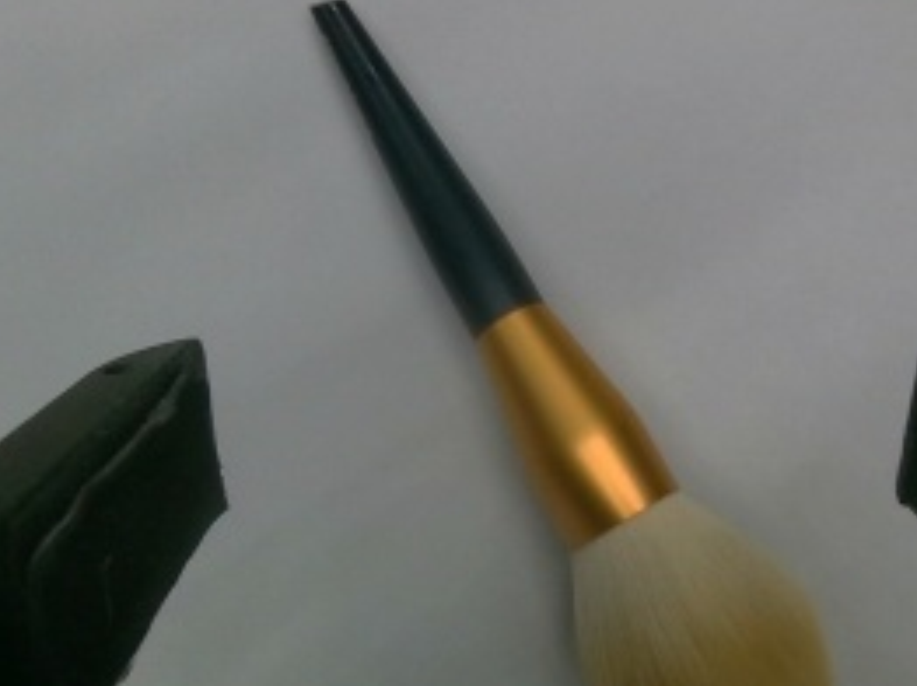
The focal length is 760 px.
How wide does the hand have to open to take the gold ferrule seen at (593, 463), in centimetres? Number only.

2.1

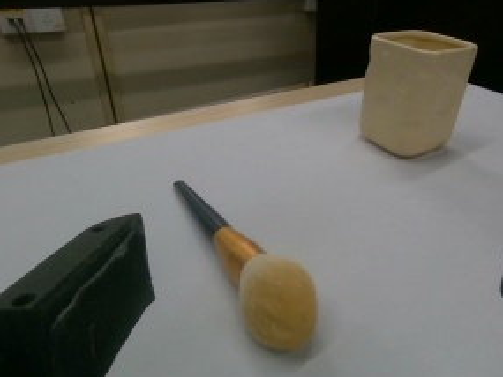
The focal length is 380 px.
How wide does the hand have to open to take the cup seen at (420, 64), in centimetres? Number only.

9.8

